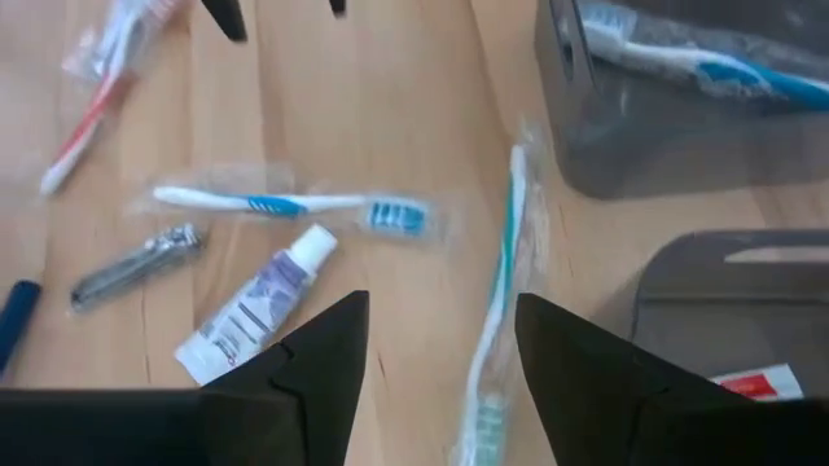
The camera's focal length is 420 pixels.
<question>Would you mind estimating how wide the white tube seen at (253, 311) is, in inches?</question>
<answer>Just about 1.1 inches.</answer>
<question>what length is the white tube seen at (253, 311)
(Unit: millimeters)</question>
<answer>102 millimeters or so.</answer>
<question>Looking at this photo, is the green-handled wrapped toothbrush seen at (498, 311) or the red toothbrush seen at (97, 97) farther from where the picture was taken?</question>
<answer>Looks like the red toothbrush.</answer>
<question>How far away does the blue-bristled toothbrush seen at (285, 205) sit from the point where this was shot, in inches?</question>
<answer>Looks like 8.9 inches.</answer>
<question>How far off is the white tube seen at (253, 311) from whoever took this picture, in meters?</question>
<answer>0.206 meters from the camera.</answer>
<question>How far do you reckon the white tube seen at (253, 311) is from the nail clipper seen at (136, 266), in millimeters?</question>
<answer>77 millimeters</answer>
